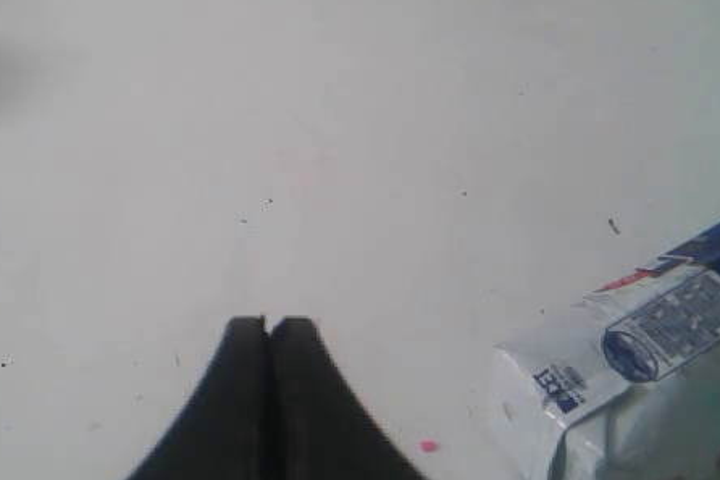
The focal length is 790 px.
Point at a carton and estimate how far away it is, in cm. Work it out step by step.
Location: (657, 383)
Edges: (613, 283), (716, 468)
Size in the image = √((716 - 613)² + (468 - 283)²) = 212 px
Actual size ≈ 5.3 cm
Distance from the camera = focal length × actual size / size in the image = 790 × 5.3 / 212 = 19.8 cm
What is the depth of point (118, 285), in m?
0.308
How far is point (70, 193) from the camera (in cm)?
35.4
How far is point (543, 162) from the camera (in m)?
0.326
